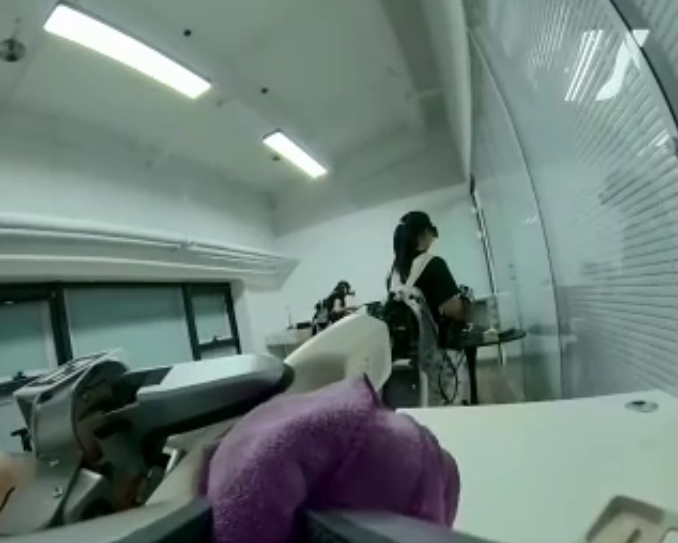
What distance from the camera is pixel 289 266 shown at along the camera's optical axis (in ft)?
16.980

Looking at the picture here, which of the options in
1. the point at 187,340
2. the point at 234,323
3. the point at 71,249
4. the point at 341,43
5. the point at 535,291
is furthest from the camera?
the point at 234,323

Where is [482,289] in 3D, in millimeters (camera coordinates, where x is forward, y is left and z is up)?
(4282, -1877, -195)

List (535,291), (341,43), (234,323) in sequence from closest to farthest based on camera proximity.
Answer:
(535,291) → (341,43) → (234,323)

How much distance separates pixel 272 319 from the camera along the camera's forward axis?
194.65 inches

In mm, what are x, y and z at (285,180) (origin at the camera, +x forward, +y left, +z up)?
(5092, 797, 1446)

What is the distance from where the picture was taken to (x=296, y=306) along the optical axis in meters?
5.098

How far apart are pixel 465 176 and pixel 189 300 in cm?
398.2

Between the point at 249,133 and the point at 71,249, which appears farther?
the point at 249,133

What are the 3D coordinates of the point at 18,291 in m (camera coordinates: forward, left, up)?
(1.951, 2.746, -0.047)

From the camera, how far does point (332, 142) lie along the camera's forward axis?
4567mm

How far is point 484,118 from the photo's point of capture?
2233 millimetres

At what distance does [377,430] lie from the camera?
4.11 inches

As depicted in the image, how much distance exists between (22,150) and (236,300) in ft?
10.540

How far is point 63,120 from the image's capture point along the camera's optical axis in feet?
7.666

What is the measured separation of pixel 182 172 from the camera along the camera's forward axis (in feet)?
12.060

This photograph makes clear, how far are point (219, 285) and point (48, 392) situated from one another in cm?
448.0

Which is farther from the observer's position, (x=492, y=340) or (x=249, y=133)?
(x=249, y=133)

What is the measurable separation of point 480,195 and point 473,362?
2274mm

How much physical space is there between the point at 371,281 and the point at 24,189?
4.219m

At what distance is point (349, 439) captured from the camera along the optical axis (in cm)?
10.0

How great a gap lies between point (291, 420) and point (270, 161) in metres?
4.696
